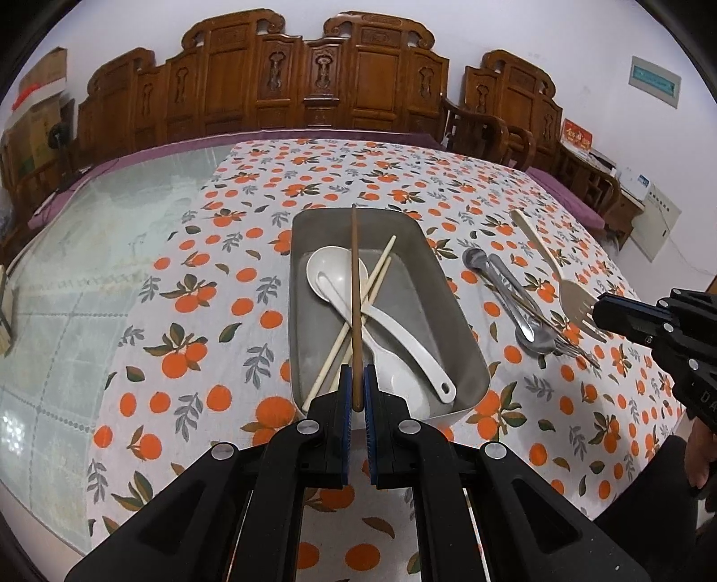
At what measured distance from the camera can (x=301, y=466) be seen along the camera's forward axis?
2.66 inches

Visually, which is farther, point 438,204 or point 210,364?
point 438,204

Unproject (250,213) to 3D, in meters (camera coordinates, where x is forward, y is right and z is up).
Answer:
(0.341, -0.147, 0.124)

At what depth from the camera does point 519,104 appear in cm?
102.6

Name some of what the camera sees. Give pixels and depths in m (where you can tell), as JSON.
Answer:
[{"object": "metal tray", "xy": [453, 313], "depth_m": 0.203}, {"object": "brown chopstick", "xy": [356, 286]}]

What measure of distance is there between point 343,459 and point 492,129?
1.039 m

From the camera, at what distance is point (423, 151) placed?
0.615 m

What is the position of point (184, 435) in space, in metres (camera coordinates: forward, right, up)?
(0.155, -0.127, -0.096)

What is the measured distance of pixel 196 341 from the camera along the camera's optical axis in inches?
8.22

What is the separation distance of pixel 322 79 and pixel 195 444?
54.09 inches

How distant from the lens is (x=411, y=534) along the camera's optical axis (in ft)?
0.431

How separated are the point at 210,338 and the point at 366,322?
0.138 metres

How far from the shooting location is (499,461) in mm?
61

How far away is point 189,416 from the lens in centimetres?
16.6

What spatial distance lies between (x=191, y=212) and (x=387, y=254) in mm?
295

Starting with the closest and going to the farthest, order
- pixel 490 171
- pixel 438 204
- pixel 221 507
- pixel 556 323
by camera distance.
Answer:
pixel 221 507, pixel 556 323, pixel 438 204, pixel 490 171

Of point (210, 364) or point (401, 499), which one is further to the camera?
point (210, 364)

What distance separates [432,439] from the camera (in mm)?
73
